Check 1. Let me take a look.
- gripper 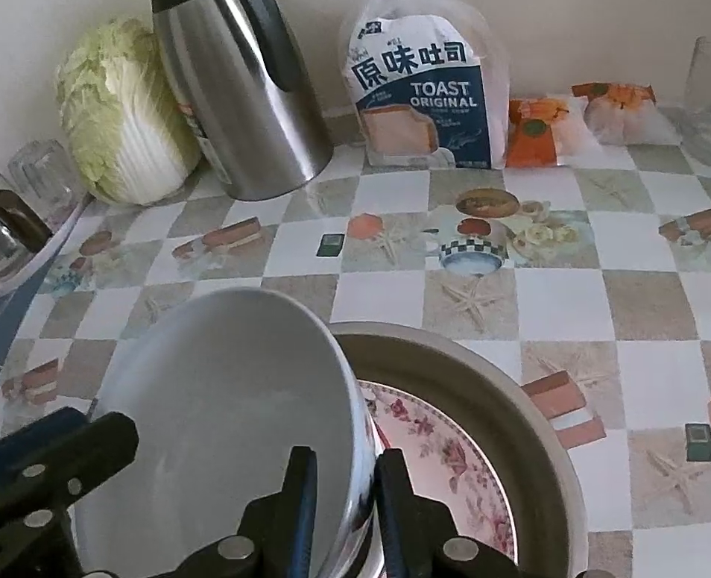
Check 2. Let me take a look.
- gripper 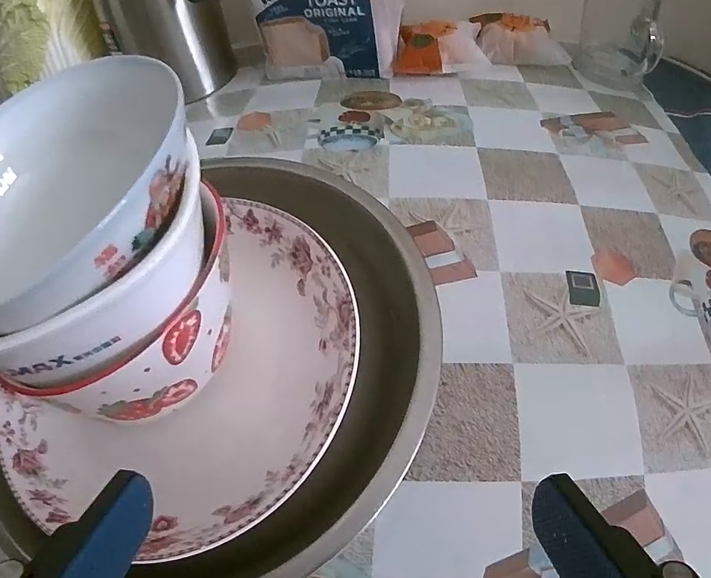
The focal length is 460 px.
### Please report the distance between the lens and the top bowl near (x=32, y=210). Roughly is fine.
0.14m

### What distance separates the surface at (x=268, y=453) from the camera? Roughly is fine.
0.17m

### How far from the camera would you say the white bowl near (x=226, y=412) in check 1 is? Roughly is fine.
0.16m

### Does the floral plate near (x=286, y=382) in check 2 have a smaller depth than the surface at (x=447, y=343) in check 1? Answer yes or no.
Yes

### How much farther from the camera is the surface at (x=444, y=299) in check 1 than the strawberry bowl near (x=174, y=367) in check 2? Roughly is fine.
0.17m

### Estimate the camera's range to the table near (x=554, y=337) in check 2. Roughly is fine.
0.23m

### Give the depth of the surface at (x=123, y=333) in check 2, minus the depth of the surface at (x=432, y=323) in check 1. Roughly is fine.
-0.19m

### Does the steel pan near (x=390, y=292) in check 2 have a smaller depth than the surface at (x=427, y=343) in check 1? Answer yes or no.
Yes

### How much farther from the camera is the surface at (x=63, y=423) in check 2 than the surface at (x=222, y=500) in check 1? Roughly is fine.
0.03m

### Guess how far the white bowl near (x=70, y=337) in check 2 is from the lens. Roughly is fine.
0.11m

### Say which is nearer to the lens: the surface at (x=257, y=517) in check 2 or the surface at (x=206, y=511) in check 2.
The surface at (x=257, y=517) in check 2

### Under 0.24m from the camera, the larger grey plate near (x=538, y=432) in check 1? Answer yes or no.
Yes

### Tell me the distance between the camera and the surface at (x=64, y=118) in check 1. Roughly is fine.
0.38m

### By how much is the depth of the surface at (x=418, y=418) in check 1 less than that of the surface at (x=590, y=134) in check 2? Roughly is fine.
0.13m

